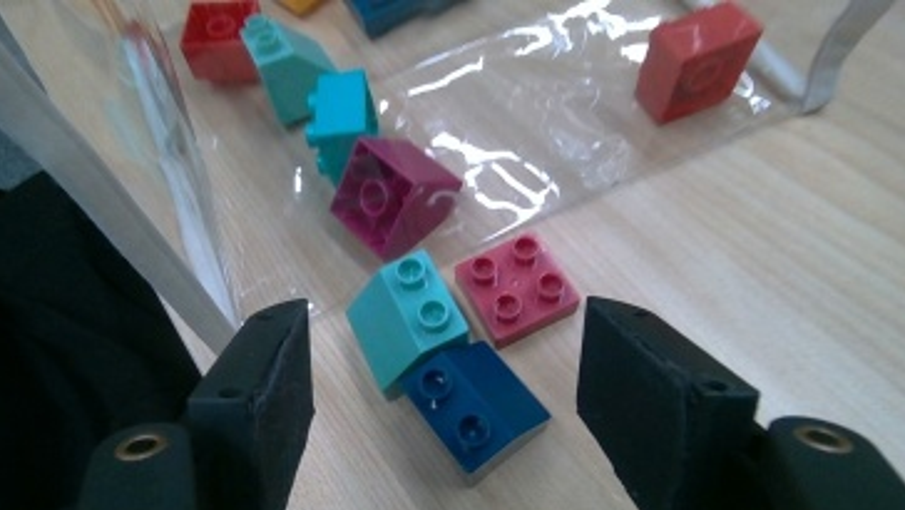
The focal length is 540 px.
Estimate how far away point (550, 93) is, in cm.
22.8
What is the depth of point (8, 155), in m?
1.175
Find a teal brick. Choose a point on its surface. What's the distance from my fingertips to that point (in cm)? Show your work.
Where the fingertips would meet: at (444, 330), depth ≈ 11.2 cm
Teal brick: at (408, 322), depth ≈ 16.0 cm
Ahead = object depth − fingertip depth = 16.0 − 11.2 = 4.8 cm
Right of the fingertips ≈ -0.7 cm
Down from the fingertips ≈ 0.0 cm
Total distance = √(ahead² + right² + down²) = √(4.8² + (-0.7)² + 0.0²) = 4.9 cm
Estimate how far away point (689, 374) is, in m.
0.072
